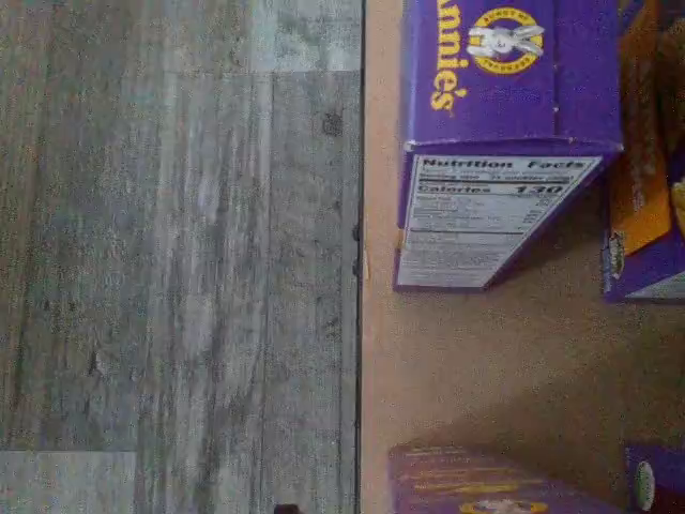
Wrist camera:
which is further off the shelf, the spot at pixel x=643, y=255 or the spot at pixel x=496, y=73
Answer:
the spot at pixel x=496, y=73
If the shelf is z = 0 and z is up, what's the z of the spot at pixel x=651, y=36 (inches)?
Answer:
about 3.0 inches
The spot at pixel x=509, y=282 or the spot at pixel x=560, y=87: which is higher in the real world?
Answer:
the spot at pixel x=560, y=87
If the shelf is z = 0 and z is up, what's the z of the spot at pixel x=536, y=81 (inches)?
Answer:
about 7.9 inches
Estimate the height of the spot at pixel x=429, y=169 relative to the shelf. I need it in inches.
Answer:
about 7.4 inches
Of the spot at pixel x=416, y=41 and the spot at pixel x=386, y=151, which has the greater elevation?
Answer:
the spot at pixel x=416, y=41
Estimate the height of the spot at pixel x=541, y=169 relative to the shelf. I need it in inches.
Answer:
about 7.4 inches
